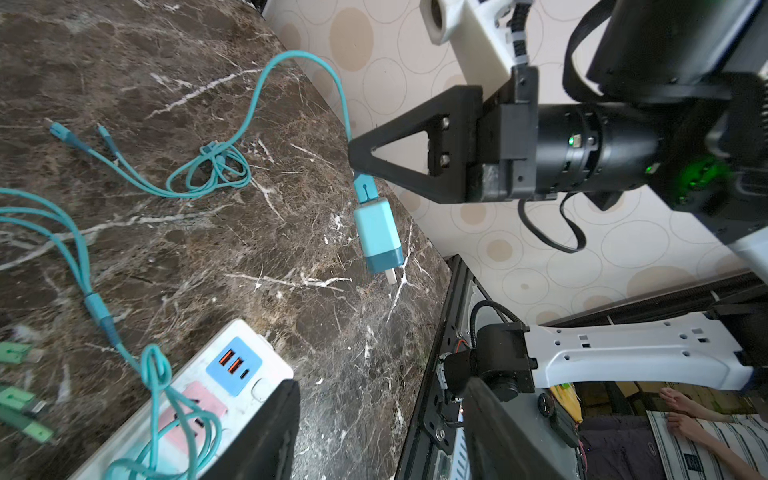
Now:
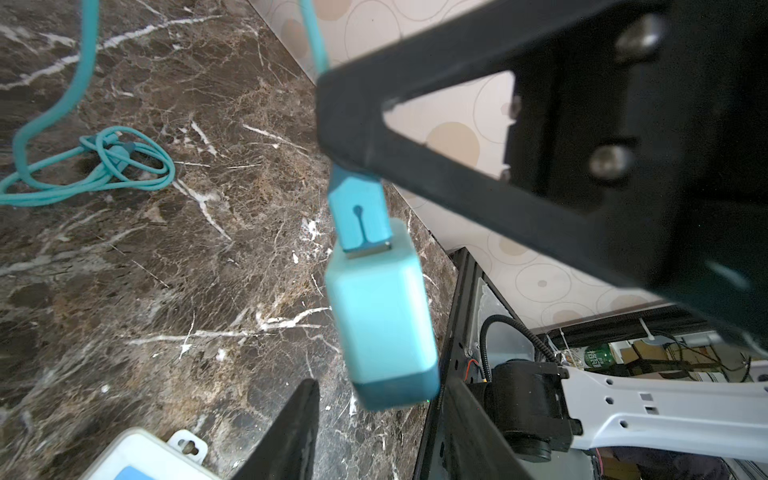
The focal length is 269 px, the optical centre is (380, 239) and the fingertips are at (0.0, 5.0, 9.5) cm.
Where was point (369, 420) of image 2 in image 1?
[379, 365]
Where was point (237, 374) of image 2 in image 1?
[289, 310]
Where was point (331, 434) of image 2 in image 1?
[351, 366]
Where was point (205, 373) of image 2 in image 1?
[270, 304]
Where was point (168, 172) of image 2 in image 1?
[246, 174]
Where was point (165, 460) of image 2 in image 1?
[255, 340]
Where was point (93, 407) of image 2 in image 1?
[208, 308]
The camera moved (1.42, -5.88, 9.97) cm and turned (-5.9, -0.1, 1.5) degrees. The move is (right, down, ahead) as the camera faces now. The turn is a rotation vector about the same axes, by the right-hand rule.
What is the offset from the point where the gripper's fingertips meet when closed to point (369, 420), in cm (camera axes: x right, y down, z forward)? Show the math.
Match in image 1: (379, 365)
Lens distortion: small
Corrected for the turn = (379, 365) rotated by (5.9, 0.1, -1.5) degrees = (382, 333)
Shift in y = 333 - 420 = -87 px
Pixels from centre = 333 - 239 = 94 px
Depth = (focal length * move down - pixels from centre * move ahead) / shift = (269 * (-5.88) - 94 * 9.97) / (-87) = (-1581.72 - 937.18) / (-87) = -2518.9 / (-87) = 29.0 cm
Right of the camera: about -1.2 cm
Down from the camera: about 18.3 cm
Offset = (right, down, depth) - fingertips = (-1.2, 18.3, 29.0) - (0.0, 5.0, 9.5) = (-1.2, 13.3, 19.5) cm
Would the fingertips close on that exact spot? no
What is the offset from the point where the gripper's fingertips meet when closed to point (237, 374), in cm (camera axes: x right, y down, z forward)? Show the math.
Match in image 1: (289, 310)
Lens distortion: small
Corrected for the turn = (289, 310) rotated by (5.9, 0.1, -1.5) degrees = (293, 283)
Shift in y = 283 - 374 = -91 px
Pixels from centre = 283 - 239 = 44 px
Depth = (focal length * move down - pixels from centre * move ahead) / shift = (269 * (-5.88) - 44 * 9.97) / (-91) = (-1581.72 - 438.68) / (-91) = -2020.4 / (-91) = 22.2 cm
Right of the camera: about -11.8 cm
Down from the camera: about 10.5 cm
Offset = (right, down, depth) - fingertips = (-11.8, 10.5, 22.2) - (0.0, 5.0, 9.5) = (-11.8, 5.5, 12.7) cm
Would the fingertips close on that exact spot? no
